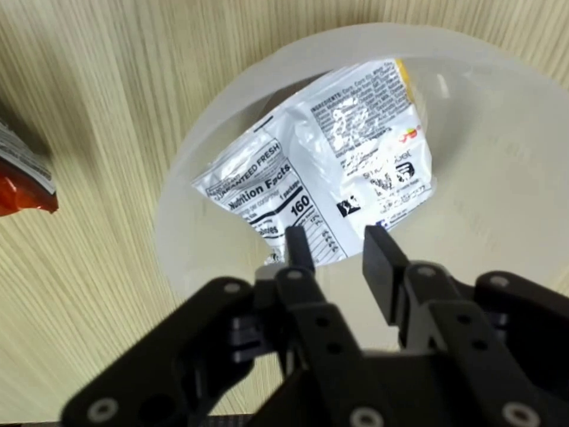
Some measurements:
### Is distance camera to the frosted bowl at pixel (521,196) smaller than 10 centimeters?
Nope.

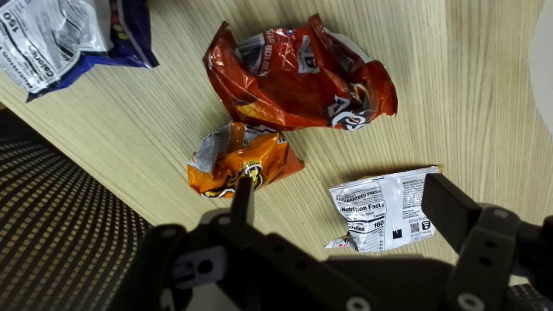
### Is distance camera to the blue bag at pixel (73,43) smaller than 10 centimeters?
Nope.

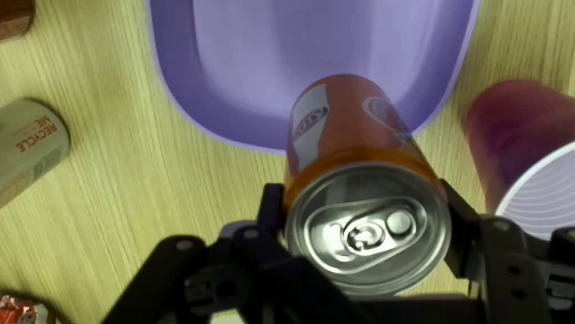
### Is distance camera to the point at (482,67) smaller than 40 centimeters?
Yep.

